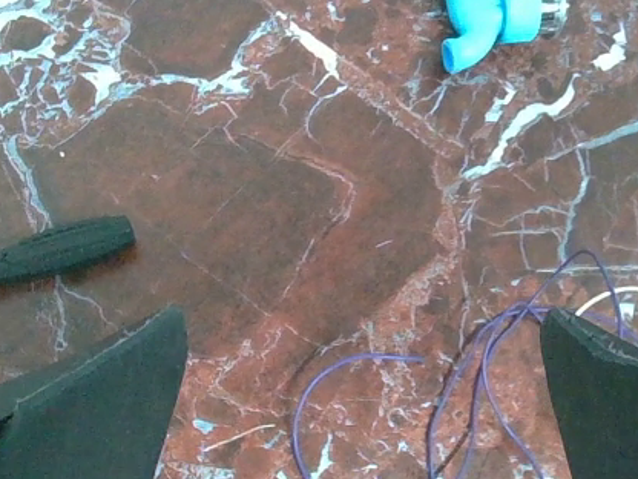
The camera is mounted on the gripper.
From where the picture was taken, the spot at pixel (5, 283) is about 0.258 m away.
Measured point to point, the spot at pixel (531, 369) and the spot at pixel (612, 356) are 0.200 m apart.
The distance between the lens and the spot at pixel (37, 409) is 0.087 m.
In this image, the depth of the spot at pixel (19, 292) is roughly 0.263 m.
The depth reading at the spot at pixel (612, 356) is 0.104 m.
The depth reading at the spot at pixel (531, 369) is 0.292 m.
